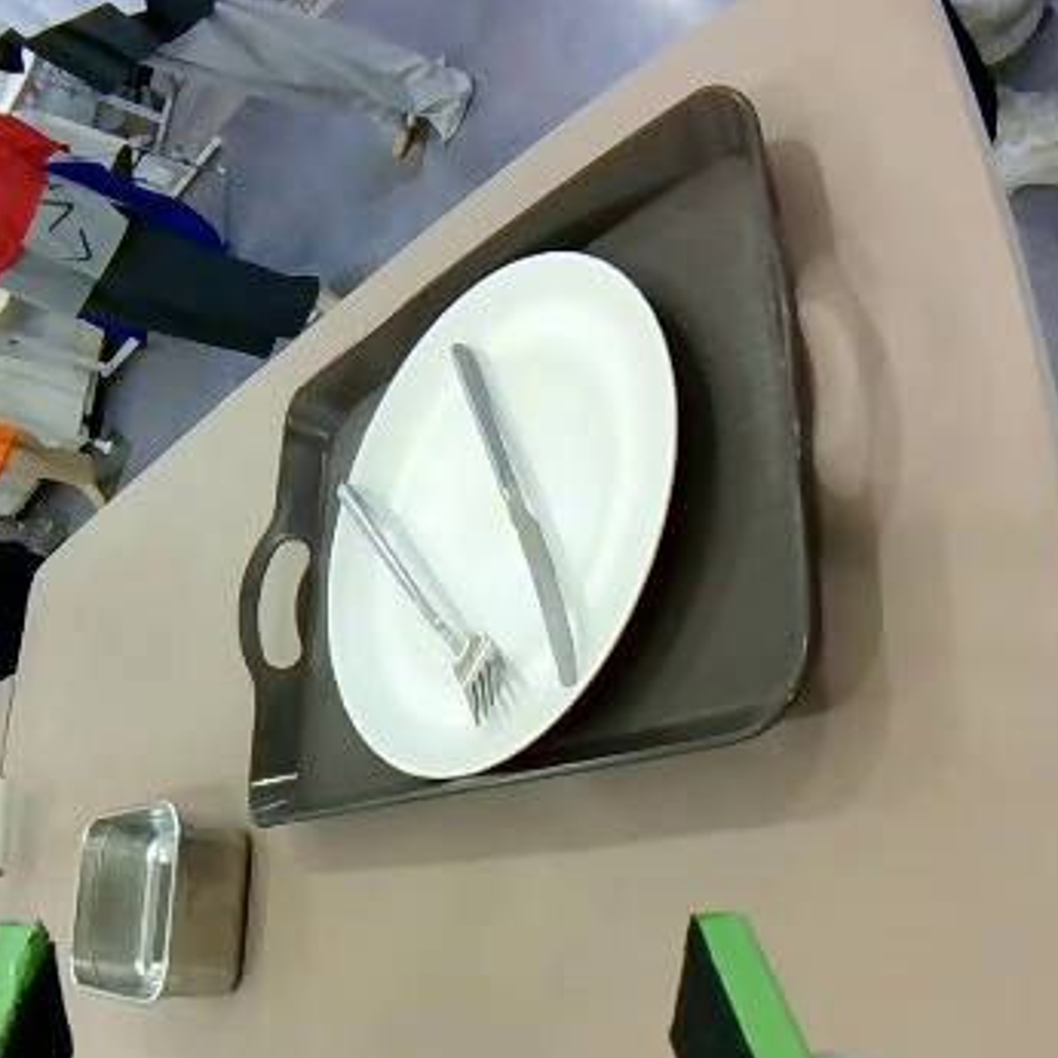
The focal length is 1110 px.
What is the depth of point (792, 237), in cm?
41.9
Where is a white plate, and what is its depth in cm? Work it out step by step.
Pixel: (565, 338)
Edge pixels: (415, 774), (588, 256)
Apparent size = sqrt((588 - 415)**2 + (774 - 256)**2) = 546 px
True size ~ 25.6 cm
Depth = focal length * true size / apparent size = 1110 * 25.6 / 546 = 52.0 cm
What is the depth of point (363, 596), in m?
0.596
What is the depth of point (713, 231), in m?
0.449
